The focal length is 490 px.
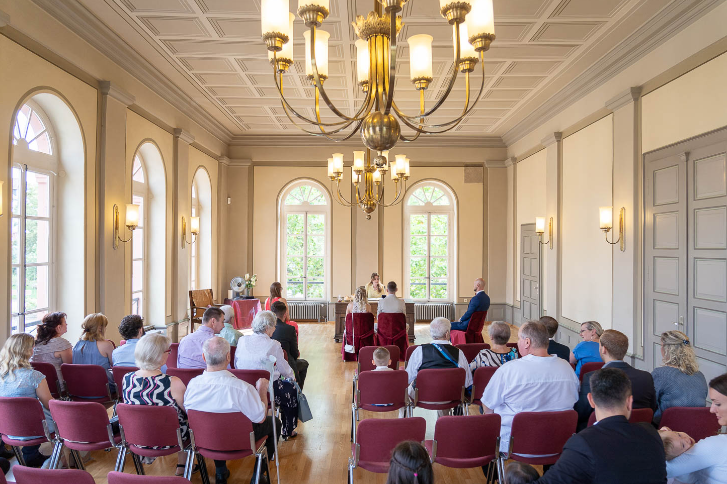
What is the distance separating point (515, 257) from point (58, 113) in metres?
8.82

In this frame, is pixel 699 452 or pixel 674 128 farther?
pixel 674 128

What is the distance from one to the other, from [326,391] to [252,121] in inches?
250

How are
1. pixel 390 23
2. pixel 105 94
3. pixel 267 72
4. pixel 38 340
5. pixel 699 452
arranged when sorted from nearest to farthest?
pixel 699 452
pixel 390 23
pixel 38 340
pixel 105 94
pixel 267 72

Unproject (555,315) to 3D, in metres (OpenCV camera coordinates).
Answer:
(3.29, 1.26, 8.29)

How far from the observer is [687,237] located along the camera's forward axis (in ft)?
16.3

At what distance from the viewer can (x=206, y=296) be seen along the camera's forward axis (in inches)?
380

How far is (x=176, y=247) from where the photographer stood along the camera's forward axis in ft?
27.0

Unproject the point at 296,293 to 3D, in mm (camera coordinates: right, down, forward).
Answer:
(-1601, 1241, 11655)

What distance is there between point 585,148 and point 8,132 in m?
7.21

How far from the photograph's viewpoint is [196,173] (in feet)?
32.4

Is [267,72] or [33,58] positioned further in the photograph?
[267,72]

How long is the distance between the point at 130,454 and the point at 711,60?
623 cm

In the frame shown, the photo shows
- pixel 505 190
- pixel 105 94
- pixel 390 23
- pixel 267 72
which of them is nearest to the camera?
pixel 390 23

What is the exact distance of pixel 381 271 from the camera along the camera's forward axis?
11429 millimetres

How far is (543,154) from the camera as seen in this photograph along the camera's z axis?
9.15 meters

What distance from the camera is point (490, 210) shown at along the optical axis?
37.1 feet

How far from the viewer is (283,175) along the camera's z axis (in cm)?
1147

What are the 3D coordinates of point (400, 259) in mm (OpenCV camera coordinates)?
(865, 402, 11416)

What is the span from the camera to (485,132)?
10.9 metres

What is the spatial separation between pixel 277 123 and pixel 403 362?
5.79 m

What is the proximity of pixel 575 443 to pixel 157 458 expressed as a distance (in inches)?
131

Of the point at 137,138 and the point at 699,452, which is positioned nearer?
the point at 699,452
